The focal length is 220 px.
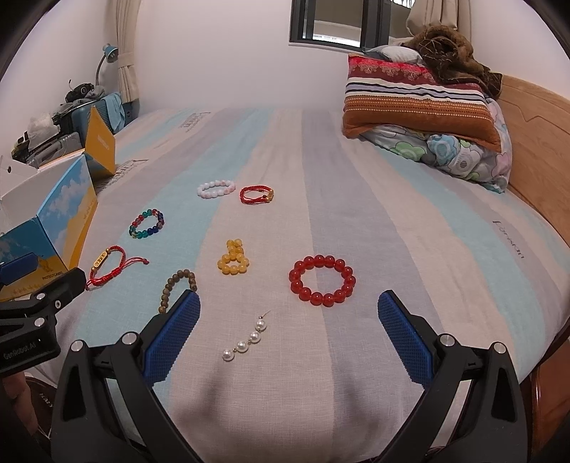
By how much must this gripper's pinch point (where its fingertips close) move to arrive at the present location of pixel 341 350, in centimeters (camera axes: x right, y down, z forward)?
(4.8, 7.7, 5.7)

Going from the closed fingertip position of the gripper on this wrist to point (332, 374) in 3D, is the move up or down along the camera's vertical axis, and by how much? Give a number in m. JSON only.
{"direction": "down", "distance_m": 0.092}

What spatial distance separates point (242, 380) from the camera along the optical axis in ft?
0.515

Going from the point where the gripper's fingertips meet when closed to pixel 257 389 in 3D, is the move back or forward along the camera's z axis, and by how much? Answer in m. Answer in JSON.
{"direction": "forward", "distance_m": 0.022}

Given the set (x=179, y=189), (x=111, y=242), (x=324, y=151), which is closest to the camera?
(x=111, y=242)

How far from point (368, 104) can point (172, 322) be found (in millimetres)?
898

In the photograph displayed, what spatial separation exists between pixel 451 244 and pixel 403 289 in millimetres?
172

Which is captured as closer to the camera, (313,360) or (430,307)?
(313,360)

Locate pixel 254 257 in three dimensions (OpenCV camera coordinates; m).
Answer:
(-0.045, 0.031, 0.273)

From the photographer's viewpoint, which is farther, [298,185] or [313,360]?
[298,185]

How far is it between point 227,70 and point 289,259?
1.213 m

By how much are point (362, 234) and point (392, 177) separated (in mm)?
315

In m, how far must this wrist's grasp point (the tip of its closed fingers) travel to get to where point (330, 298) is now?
0.116

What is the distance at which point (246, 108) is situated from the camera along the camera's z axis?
105.5cm

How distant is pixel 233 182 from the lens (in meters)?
0.415

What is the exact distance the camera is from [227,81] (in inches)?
38.89

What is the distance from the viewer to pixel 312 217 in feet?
1.143

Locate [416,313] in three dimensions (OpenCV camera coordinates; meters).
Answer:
(0.150, 0.096, 0.218)

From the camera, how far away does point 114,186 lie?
16.00 inches

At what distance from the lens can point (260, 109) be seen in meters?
1.029

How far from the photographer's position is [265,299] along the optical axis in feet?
0.750

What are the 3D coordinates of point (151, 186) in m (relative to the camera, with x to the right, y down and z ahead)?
(-0.307, -0.102, 0.407)

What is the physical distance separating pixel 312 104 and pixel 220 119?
0.524 metres

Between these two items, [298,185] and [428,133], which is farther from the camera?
[428,133]

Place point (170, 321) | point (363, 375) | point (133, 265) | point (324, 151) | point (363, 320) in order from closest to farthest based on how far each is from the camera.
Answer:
point (170, 321)
point (363, 375)
point (363, 320)
point (133, 265)
point (324, 151)

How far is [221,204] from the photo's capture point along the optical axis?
360mm

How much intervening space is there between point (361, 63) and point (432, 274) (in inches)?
37.05
